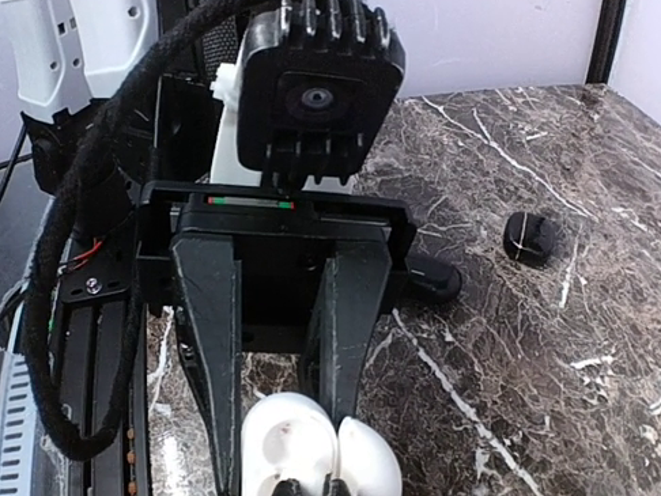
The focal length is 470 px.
Find the distance between pixel (380, 256) and the camera. I need it in centimetres. Answer in a sentence.
The distance between the lens and pixel (380, 256) is 15.1 cm.
Does pixel (620, 371) appear deeper in the image than pixel (188, 325)?
Yes
How far is pixel (255, 174) from me, looking through this camera? I need it in centimetres. Answer in a sentence.
Along the camera's viewing axis, pixel (255, 174) is 16.5 cm out.
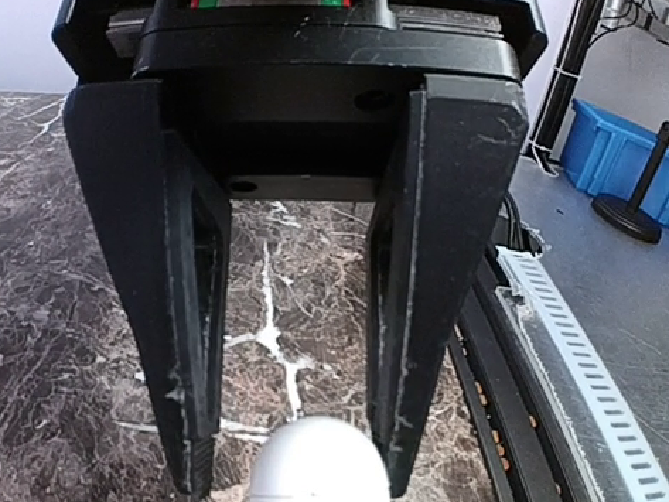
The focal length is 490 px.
Find the distance between pixel (662, 12) and the camera. I need it in centimetres. Answer in a sentence.
The distance between the lens and pixel (662, 12) is 67.2 cm.
Does pixel (132, 318) appear deeper in the image than pixel (241, 269)?
No
How far is pixel (624, 161) from me, looking through this camera? I need it in centimetres. Answer in a sentence.
Along the camera's viewing axis, pixel (624, 161) is 61.2 cm out.
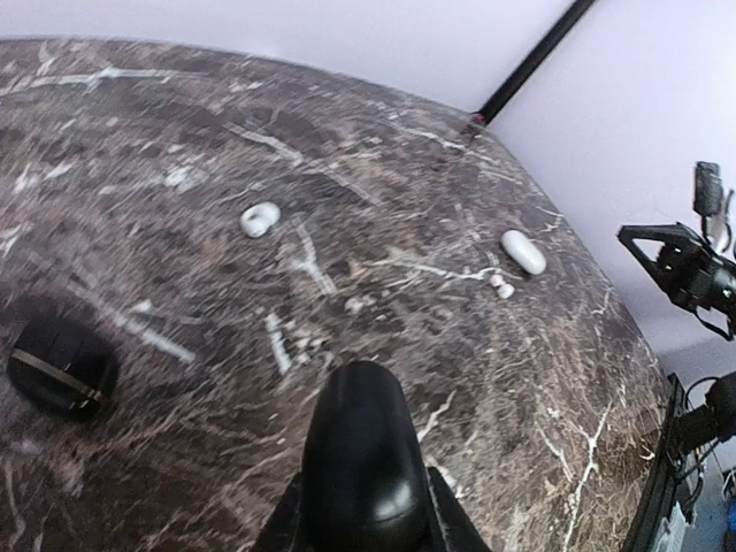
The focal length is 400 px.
Find the distance between pixel (401, 66) and the camera. I need it in centimetres. Answer in a sentence.
The distance between the lens and pixel (401, 66) is 62.4 cm.
Does pixel (33, 426) appear deeper in the image than pixel (524, 228)?
No
How far is pixel (204, 457) from me, looking through this camera? I need it in centimetres. Answer in a sentence.
Along the camera's viewing axis, pixel (204, 457) is 16.9 cm out.
